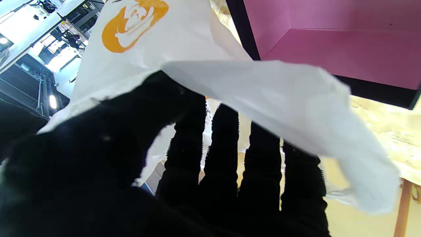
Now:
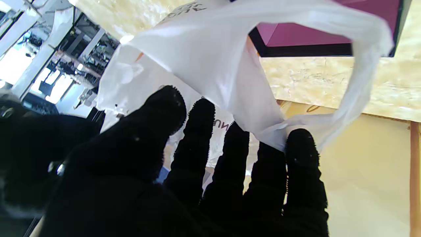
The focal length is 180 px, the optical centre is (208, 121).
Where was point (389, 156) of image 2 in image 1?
[374, 213]
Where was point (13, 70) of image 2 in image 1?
[18, 29]
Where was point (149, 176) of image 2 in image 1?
on the gripper
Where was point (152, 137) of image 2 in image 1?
on the gripper
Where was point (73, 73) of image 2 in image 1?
[77, 47]
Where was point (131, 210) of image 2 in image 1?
on the gripper
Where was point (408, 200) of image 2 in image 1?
out of view
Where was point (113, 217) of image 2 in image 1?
on the gripper
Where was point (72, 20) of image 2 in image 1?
out of view
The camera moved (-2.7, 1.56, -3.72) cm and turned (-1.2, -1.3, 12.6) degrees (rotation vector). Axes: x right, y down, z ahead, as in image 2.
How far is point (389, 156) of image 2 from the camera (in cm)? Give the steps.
Same point in image 1: (374, 213)
Lens distortion: small
With the camera's turn undone = (374, 213) rotated by (1.2, 1.3, -12.6) degrees = (396, 171)
Shift in y = 171 - 156 = 15 px
Pixels from centre = 171 - 121 = 50 px
Depth = (focal length * move down - pixels from centre * move ahead) / shift = (180 * 1.56 - 50 * (-3.72)) / 15 = (280.8 - (-186)) / 15 = 466.8 / 15 = 31.1 cm
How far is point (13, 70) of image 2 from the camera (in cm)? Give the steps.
Same point in image 1: (18, 29)
Lens distortion: too large to triangulate
Depth ~ 240.9 cm
